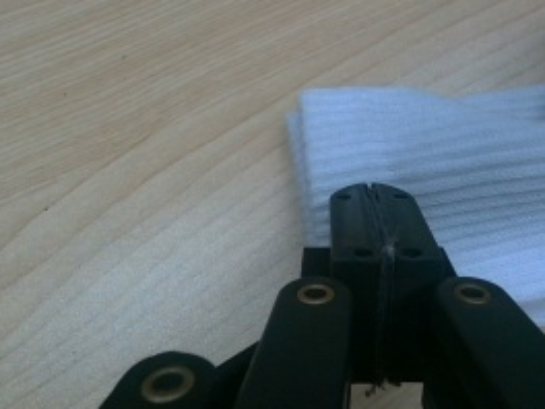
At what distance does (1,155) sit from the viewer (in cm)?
15.4

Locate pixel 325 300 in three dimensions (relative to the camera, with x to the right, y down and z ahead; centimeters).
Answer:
(0.8, 1.5, 6.8)

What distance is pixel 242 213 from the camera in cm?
13.2

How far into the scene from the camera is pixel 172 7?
172 mm

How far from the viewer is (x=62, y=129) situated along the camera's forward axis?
0.15 m

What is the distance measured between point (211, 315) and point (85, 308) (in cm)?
3.5

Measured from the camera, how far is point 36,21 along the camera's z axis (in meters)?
0.18

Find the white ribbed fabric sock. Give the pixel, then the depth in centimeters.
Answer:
[510, 191], 10.8 centimeters

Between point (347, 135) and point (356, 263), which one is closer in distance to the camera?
point (356, 263)

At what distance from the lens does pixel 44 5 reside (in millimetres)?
182

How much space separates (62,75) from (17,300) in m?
0.08

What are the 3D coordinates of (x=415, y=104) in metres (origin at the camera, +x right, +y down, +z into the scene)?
(0.037, -0.026, 0.113)

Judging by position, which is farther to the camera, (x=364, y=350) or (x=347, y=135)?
(x=347, y=135)

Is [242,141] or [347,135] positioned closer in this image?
[347,135]

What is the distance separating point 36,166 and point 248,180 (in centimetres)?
6.8

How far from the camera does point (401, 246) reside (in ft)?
0.25

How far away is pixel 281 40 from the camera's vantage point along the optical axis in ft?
0.52

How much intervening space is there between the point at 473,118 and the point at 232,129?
73 millimetres
